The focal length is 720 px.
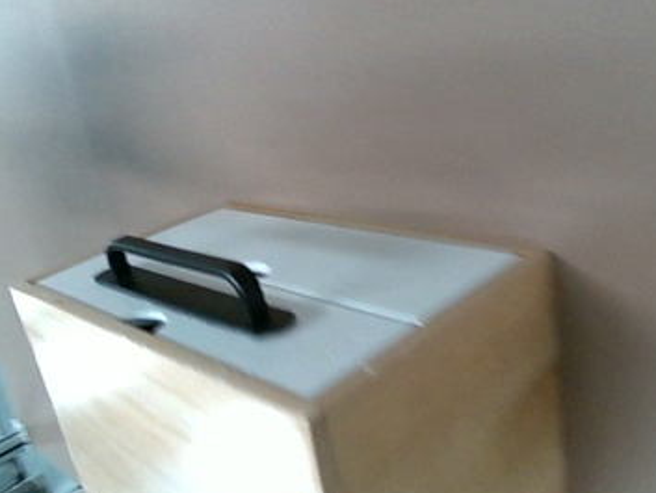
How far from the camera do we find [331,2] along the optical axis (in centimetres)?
49.3

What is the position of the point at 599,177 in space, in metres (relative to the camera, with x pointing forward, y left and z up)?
(0.395, -0.151, 0.038)

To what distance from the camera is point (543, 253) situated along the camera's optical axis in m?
0.433

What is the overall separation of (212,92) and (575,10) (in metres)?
0.350

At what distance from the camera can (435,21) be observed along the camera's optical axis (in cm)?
43.7

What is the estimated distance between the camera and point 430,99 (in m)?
0.462

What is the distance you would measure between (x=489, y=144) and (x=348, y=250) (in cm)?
11.9

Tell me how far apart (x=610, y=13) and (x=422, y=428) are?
23.1cm

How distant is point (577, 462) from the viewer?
48.4 centimetres

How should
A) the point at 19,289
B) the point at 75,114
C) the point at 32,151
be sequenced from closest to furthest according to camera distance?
the point at 19,289
the point at 75,114
the point at 32,151

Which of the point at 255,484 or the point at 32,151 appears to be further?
the point at 32,151

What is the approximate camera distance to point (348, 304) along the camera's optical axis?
0.408 m

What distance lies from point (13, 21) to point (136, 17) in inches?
11.20

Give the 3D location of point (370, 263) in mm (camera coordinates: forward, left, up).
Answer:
(460, -28, -11)

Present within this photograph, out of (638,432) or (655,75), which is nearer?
(655,75)

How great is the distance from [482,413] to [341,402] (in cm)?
11.7

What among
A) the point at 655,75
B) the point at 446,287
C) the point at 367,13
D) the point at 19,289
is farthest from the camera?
the point at 19,289

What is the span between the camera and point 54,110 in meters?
0.882

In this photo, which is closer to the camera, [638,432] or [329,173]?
[638,432]

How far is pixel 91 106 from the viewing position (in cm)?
80.9

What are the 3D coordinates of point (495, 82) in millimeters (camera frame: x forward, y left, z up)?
(422, -99, 97)

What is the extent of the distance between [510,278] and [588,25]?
0.142 metres

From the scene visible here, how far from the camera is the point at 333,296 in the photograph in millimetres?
422
